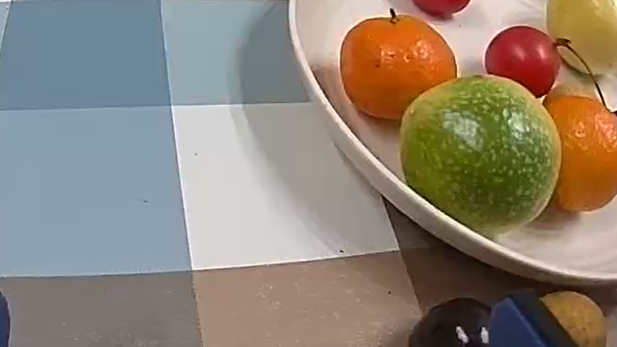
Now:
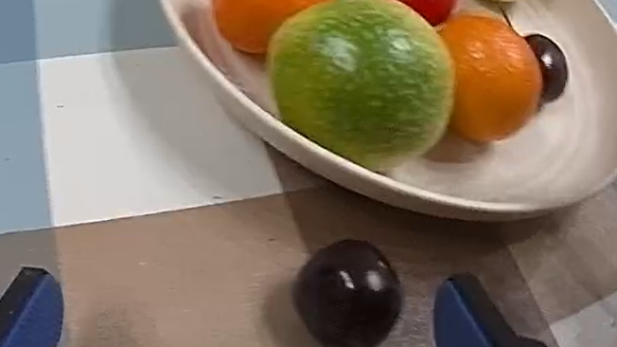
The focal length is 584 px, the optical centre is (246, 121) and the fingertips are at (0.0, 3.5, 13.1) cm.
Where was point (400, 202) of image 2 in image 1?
[509, 267]
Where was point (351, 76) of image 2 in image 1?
[479, 154]
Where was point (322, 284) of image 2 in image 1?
[437, 338]
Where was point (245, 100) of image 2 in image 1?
[373, 160]
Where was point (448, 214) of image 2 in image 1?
[547, 279]
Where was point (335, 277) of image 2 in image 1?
[451, 332]
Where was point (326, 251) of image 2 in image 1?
[441, 308]
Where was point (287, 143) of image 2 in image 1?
[408, 204]
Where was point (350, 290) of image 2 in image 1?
[463, 344]
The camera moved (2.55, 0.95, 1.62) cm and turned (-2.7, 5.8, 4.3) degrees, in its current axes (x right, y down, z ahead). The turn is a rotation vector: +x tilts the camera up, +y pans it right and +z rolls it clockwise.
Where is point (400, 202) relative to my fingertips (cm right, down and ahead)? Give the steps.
Same point in image 1: (509, 267)
Lens distortion: too large to triangulate
Depth: about 16.9 cm
Right of the camera: about 4.6 cm
Down from the camera: about 2.4 cm
Offset = (right, down, depth) - fingertips = (4.6, 2.4, 16.9) - (0.0, 3.5, 13.1) = (4.6, -1.1, 3.8) cm
If I closed now, would that point be between the fingertips? no
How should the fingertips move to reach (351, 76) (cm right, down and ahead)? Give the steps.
Same point in image 1: (479, 154)
Lens distortion: too large to triangulate
Depth: about 16.3 cm
Right of the camera = (x - centre x) * depth / focal length = (351 - 246) * 16.3 / 584 = 2.9 cm
Down from the camera = (y - centre y) * depth / focal length = (76 - 121) * 16.3 / 584 = -1.3 cm
Offset = (right, down, depth) - fingertips = (2.9, -1.3, 16.3) - (0.0, 3.5, 13.1) = (2.9, -4.8, 3.2) cm
If I closed now, would that point be between the fingertips? no
